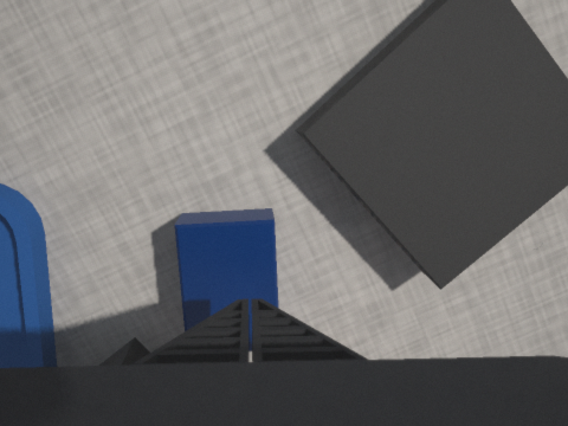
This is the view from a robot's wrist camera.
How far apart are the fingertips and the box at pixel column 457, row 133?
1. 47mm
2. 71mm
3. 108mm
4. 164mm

3

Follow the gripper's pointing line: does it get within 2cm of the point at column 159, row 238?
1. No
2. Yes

1

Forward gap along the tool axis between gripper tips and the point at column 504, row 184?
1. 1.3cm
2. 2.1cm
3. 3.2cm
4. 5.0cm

3

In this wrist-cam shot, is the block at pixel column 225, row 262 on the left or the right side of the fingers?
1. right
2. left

2

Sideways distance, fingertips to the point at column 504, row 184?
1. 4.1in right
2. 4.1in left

1

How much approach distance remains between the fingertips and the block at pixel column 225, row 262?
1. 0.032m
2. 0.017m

1

